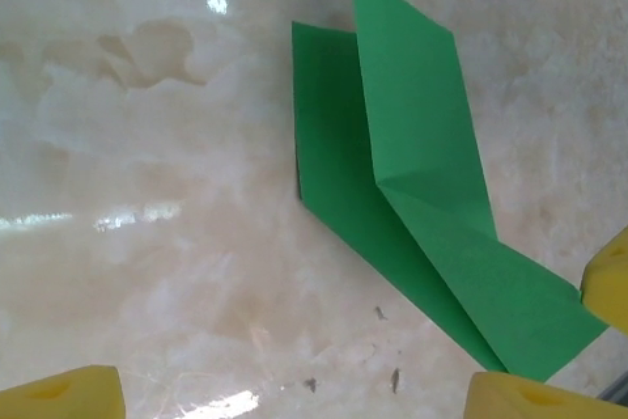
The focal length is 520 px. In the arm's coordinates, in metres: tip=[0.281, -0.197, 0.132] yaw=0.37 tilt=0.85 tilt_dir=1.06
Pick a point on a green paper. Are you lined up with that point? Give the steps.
Green paper: at (387, 156)
Going straight down, the gripper lands at: (75, 312)
Gap right in the image ≈ 0.100 m
Gap up in the image ≈ 0.060 m
Image right, in the arm's axes = (cos(yaw), sin(yaw)) = (cos(0.37), sin(0.37)) = (0.932, 0.362)
Image up, in the arm's axes = (-sin(yaw), cos(yaw)) = (-0.362, 0.932)
Move = gap right * image right + gap up * image up = 0.100 * (0.932, 0.362) + 0.060 * (-0.362, 0.932) = (0.071, 0.092) m
Goal = tip + move = (0.281, -0.197) + (0.071, 0.092) = (0.352, -0.105) m
Distance to move = sqrt(0.071^2 + 0.092^2) = 0.116 m
Lined up (within 0.02 m)? 0.116 >= 0.02, so no
